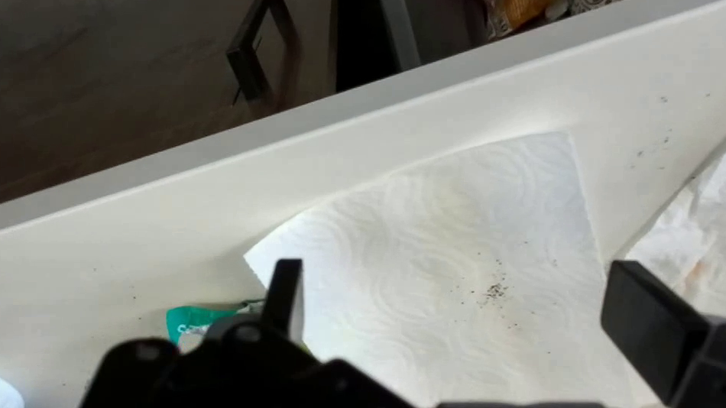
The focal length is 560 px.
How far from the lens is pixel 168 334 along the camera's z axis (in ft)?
1.054

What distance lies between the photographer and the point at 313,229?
12.10 inches

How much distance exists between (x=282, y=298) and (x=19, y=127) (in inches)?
19.53

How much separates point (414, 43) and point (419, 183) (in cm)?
29.4

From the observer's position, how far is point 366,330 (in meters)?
0.354

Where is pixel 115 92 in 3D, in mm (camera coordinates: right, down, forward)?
(-220, -100, 498)

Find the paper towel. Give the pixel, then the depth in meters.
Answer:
(465, 203), 0.304 meters

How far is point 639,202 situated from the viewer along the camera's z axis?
1.007 ft

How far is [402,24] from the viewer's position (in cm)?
54.5

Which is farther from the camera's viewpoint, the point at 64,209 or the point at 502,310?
the point at 502,310

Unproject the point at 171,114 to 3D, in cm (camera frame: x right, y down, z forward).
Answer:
(-13.4, -6.3, 39.1)

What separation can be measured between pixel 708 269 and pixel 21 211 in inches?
15.66

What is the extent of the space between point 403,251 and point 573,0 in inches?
22.01

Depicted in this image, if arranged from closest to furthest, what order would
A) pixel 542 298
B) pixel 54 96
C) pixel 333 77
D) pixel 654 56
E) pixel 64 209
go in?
pixel 654 56
pixel 64 209
pixel 542 298
pixel 333 77
pixel 54 96

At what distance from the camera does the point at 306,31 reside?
0.476 meters

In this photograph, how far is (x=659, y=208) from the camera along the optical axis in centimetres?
30.9

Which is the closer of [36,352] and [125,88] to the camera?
[36,352]

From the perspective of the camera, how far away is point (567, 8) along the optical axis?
74.2cm
